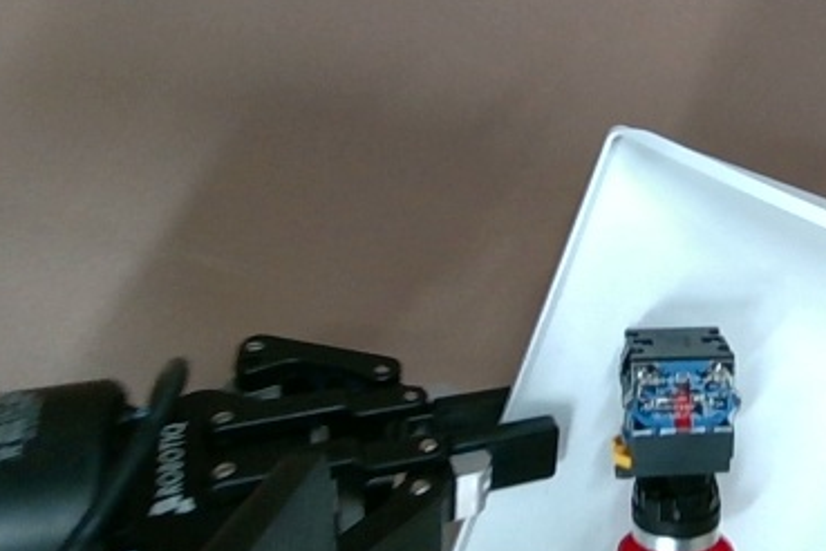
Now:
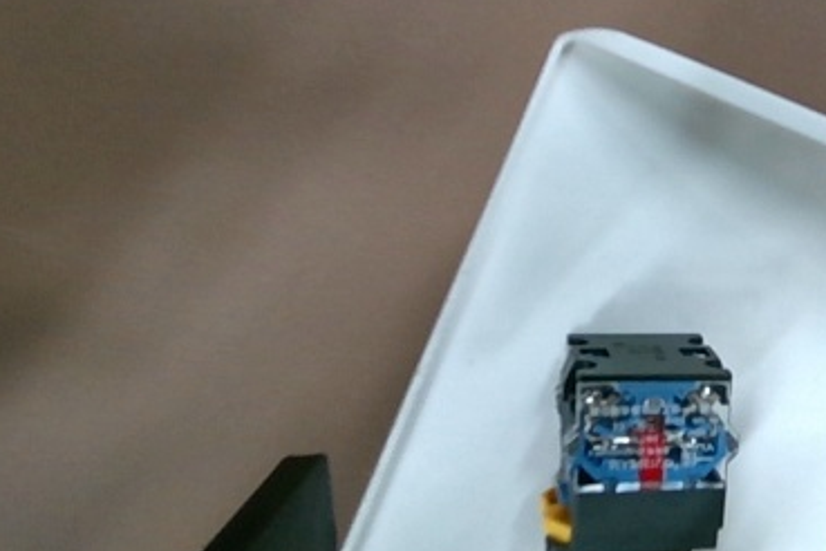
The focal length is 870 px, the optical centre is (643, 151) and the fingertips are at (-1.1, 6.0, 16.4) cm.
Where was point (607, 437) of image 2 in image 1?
[652, 398]
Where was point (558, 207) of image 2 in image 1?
[615, 244]
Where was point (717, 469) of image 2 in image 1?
[728, 418]
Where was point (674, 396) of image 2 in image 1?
[696, 370]
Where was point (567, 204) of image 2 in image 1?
[622, 242]
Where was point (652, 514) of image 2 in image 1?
[685, 449]
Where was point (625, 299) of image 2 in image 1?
[664, 303]
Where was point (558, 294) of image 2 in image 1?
[618, 301]
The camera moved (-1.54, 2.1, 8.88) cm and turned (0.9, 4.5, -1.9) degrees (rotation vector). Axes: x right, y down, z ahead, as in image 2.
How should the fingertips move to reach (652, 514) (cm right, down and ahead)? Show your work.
Same point in image 1: (685, 449)
Lens distortion: small
Without the rotation = (685, 449) rotated by (-0.9, -4.5, 1.9) degrees = (606, 464)
Disparity in y = 464 - 514 = -50 px
Pixels from centre = 464 - 151 = 313 px
Depth = (focal length · move down - pixels from centre · move ahead) / disparity = (870 · 2.1 - 313 · 8.88) / (-50) = (1827 - 2779.44) / (-50) = -952.44 / (-50) = 19.0 cm
Right of the camera = (x - centre x) · depth / focal length = (652 - 643) · 19.0 / 870 = 0.2 cm
Down from the camera = (y - centre y) · depth / focal length = (514 - 151) · 19.0 / 870 = 7.9 cm
From the fingertips = (right, down, depth) - fingertips = (0.2, 7.9, 19.0) - (-1.1, 6.0, 16.4) = (1.3, 1.9, 2.6) cm
Between the fingers? no
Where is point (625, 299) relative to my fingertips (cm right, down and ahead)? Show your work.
Same point in image 1: (664, 303)
Lens distortion: small
Without the rotation = (664, 303) rotated by (-0.9, -4.5, 1.9) degrees = (590, 317)
Disparity in x = 590 - 625 = -35 px
Pixels from centre = 590 - 643 = -53 px
Depth = (focal length · move right - pixels from centre · move ahead) / disparity = (870 · (-1.54) - (-53) · 8.88) / (-35) = (-1339.8 - (-470.64)) / (-35) = -869.16 / (-35) = 24.8 cm
Right of the camera = (x - centre x) · depth / focal length = (625 - 643) · 24.8 / 870 = -0.5 cm
Down from the camera = (y - centre y) · depth / focal length = (299 - 151) · 24.8 / 870 = 4.2 cm
From the fingertips = (right, down, depth) - fingertips = (-0.5, 4.2, 24.8) - (-1.1, 6.0, 16.4) = (0.6, -1.8, 8.4) cm
Between the fingers? no
